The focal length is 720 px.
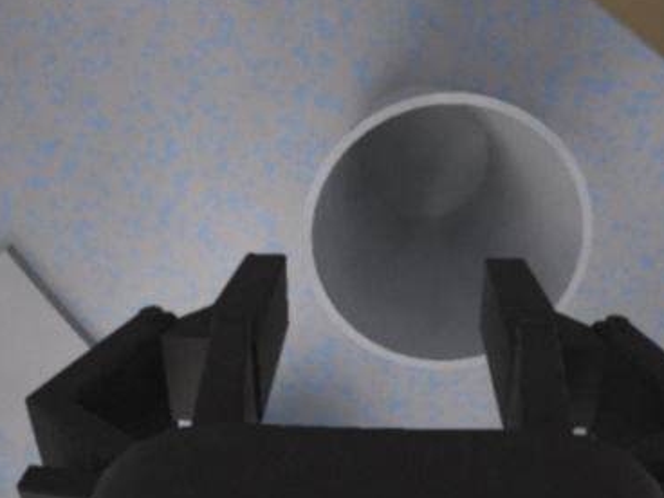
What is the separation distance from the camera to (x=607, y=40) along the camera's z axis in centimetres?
29.2

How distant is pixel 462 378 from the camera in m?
0.355

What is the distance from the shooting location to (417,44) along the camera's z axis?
11.72 inches

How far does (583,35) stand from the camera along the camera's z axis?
292 millimetres

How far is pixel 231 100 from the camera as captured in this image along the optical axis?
0.310m

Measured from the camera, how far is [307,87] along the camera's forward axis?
307mm
